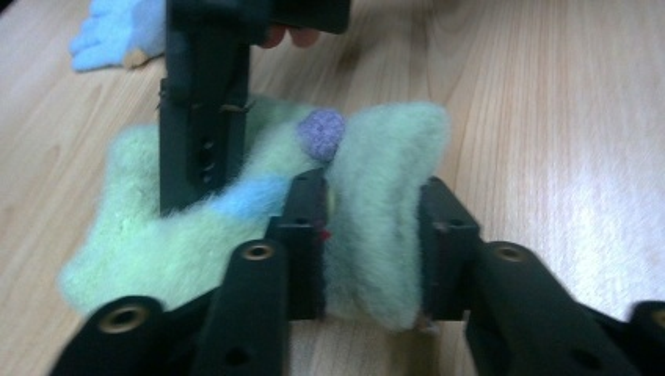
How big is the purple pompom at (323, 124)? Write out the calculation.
Actual size ≈ 1.6 cm
Edges: (309, 154), (331, 109)
Size in pixels = sqrt((331 - 309)^2 + (154 - 109)^2) = 50 px
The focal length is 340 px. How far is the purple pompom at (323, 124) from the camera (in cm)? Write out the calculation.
Depth = focal length * actual size / size in pixels = 340 * 1.6 / 50 = 10.9 cm
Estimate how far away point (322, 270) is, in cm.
8.2
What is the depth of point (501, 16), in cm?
15.3
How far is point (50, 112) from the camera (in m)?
0.232
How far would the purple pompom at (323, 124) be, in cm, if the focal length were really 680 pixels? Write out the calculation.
Depth = focal length * actual size / size in pixels = 680 * 1.6 / 50 = 21.8 cm
